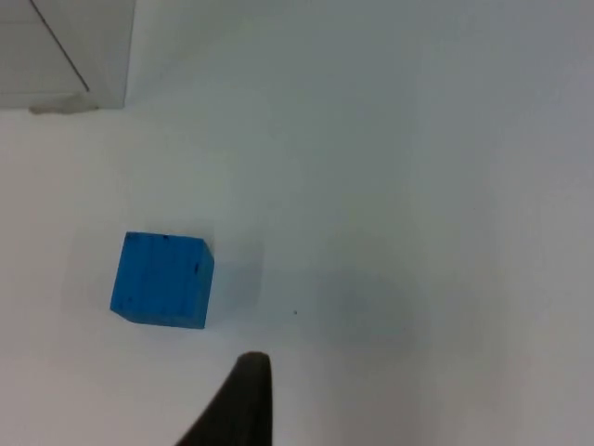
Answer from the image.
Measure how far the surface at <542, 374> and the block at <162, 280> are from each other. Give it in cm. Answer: ~25.0 centimetres.
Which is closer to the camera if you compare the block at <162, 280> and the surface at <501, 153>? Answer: The block at <162, 280>.
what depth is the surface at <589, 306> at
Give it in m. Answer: ~0.384 metres.
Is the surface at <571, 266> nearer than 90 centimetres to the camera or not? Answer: Yes.
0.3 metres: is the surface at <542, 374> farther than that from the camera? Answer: Yes.
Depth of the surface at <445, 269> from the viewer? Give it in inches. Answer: ~15.6 inches.
